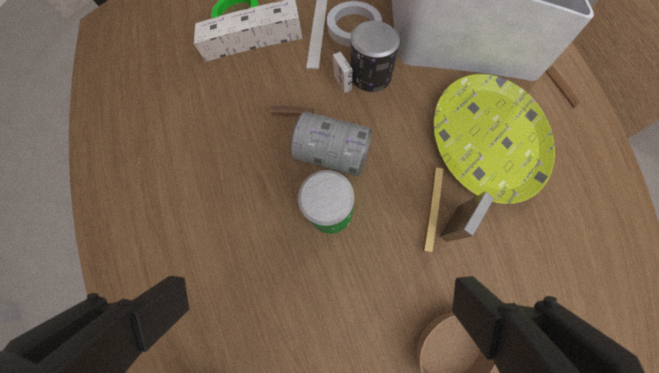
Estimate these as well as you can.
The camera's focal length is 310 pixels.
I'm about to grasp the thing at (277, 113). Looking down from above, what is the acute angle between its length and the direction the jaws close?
~5°.
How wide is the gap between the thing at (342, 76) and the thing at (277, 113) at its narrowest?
~0.062 m.
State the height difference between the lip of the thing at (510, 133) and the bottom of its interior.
~0.016 m.
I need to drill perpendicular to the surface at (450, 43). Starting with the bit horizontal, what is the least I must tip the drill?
~0°.
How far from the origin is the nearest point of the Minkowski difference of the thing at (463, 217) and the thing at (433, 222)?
~0.010 m.
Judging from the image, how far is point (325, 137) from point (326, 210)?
~0.120 m.
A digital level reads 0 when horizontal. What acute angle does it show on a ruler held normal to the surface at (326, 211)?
~90°.
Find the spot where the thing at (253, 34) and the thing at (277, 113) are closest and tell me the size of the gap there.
~0.146 m.
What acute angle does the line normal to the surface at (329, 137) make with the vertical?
~9°.
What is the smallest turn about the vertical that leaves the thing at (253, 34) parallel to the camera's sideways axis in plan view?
~10°.
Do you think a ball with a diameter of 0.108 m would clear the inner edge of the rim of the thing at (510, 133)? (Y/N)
Y.
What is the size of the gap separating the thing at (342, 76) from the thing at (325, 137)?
~0.072 m.
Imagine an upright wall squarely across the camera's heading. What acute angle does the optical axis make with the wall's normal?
~76°.
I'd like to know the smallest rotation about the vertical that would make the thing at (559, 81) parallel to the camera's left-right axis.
~58°.
